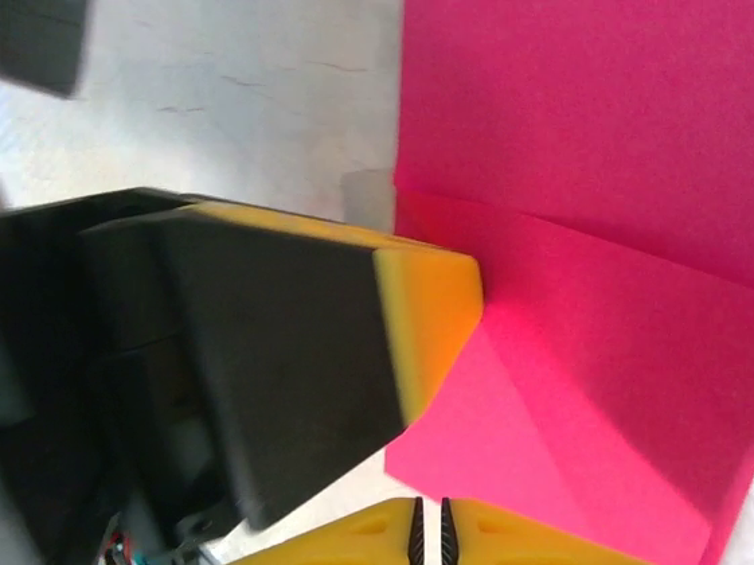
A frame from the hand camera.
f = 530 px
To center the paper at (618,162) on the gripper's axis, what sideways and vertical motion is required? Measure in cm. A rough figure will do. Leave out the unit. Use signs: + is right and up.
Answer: [4, 6]
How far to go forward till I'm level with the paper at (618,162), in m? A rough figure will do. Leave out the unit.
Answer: 0.04
